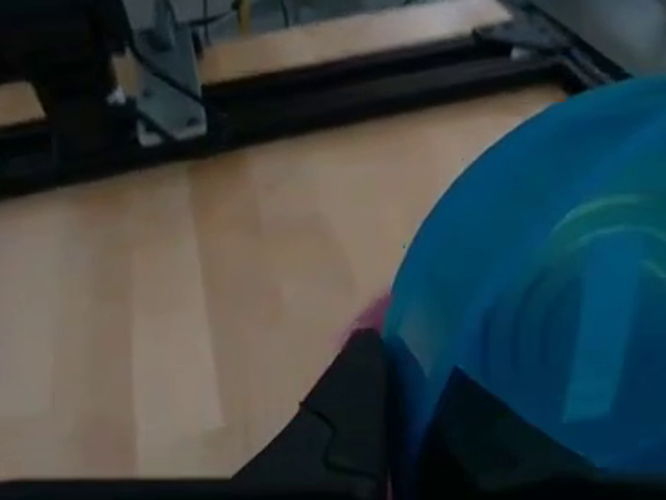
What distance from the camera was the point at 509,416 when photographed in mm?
72

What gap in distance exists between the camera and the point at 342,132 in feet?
1.549

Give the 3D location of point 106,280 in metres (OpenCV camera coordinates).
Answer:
(-0.143, 0.019, 0.370)

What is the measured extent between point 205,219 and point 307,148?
0.339 ft

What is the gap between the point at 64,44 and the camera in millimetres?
355

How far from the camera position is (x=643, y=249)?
0.416 feet

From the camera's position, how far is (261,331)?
0.332 meters

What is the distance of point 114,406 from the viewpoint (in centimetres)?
30.3

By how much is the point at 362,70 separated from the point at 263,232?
207 mm

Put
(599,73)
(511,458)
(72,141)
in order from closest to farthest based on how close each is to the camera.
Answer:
(511,458)
(72,141)
(599,73)

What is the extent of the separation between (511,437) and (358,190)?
35.9 cm

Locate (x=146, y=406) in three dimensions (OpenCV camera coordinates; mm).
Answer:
(-96, 80, 301)

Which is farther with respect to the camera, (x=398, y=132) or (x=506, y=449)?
(x=398, y=132)

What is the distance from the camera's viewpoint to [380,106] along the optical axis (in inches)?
18.90

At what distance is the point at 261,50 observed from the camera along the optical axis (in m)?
0.578

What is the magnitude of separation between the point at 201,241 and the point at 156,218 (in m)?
0.046

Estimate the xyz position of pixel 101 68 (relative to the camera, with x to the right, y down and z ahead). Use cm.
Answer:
(-15.5, -12.2, 39.4)

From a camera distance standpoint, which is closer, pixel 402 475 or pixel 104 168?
pixel 402 475

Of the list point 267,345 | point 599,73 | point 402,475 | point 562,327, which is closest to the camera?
point 402,475

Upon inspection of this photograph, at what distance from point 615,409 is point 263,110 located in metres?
0.396

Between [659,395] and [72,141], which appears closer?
[659,395]

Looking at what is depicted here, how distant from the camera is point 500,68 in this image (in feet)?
1.661
